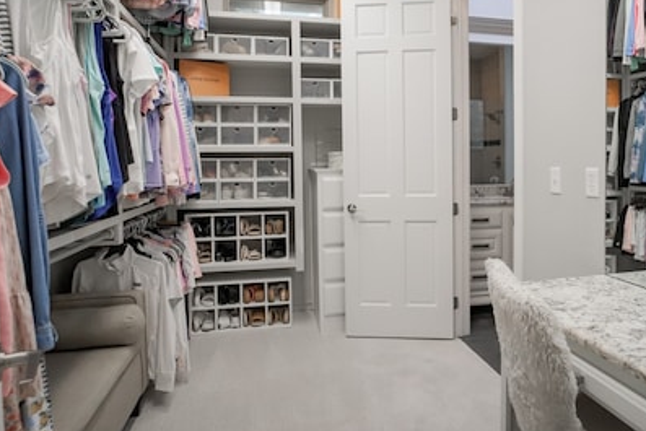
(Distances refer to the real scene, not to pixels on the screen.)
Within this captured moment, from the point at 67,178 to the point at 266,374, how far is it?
1664 millimetres

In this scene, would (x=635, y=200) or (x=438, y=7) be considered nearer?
(x=635, y=200)

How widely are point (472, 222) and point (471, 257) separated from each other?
27 cm

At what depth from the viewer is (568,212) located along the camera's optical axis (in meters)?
1.72

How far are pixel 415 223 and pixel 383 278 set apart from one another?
426mm

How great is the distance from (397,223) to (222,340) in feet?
4.53

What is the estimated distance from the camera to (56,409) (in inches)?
59.3

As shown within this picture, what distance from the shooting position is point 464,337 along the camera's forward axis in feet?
9.46

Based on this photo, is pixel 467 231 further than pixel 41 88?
Yes

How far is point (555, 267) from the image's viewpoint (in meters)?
1.84

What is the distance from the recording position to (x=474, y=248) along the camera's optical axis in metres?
3.28

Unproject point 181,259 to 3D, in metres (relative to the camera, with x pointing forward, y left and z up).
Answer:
(2.57, 0.77, -0.23)

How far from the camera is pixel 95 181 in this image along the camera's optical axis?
1.36m

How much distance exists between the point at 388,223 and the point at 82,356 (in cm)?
176

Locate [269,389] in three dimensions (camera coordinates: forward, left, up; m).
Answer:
(2.35, 0.25, -0.86)

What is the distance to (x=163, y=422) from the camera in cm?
212

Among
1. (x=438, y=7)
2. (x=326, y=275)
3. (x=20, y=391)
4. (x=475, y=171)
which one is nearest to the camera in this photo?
(x=20, y=391)

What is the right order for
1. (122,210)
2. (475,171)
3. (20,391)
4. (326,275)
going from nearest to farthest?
(20,391) < (122,210) < (326,275) < (475,171)

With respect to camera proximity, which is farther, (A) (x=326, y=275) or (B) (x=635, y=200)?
(A) (x=326, y=275)

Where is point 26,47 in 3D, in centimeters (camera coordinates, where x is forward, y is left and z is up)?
(121, 78, 46)

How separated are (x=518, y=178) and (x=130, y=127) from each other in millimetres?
1730

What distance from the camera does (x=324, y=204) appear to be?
9.95ft

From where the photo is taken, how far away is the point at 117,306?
195 centimetres
